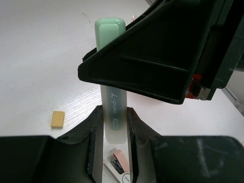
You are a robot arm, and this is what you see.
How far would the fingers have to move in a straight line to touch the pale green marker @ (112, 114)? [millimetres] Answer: 10
